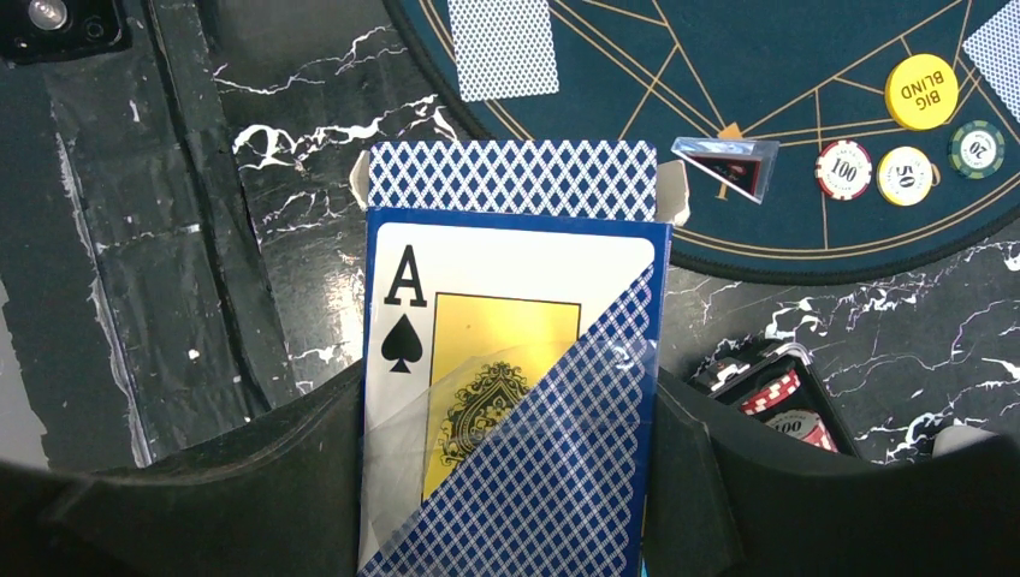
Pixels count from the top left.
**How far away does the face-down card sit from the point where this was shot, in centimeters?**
32.6

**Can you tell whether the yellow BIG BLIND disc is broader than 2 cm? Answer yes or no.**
Yes.

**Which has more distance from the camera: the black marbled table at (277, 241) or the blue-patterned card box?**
black marbled table

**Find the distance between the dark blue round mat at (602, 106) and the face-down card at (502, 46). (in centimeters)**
7.3

